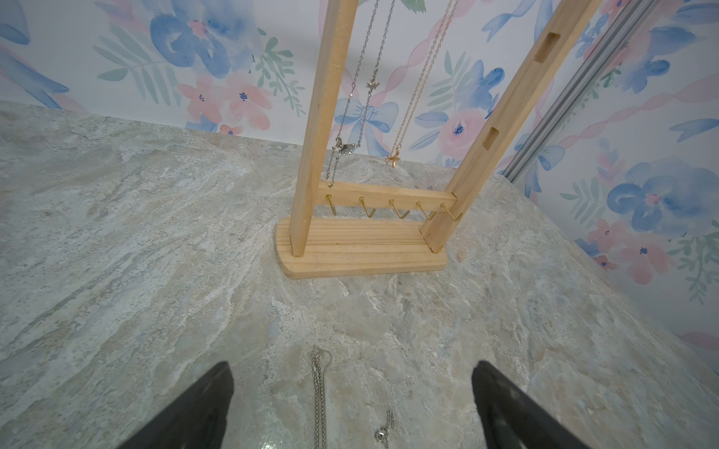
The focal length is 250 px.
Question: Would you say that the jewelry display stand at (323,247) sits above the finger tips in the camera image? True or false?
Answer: True.

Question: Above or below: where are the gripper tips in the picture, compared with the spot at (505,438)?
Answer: The gripper tips appear above the spot at (505,438) in the picture.

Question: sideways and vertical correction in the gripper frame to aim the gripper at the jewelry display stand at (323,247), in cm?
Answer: You'd move 3.9 cm left and 7.6 cm down.

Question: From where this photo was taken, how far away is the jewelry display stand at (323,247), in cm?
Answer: I'd estimate 32.0 cm.

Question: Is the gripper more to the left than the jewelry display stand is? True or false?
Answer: false

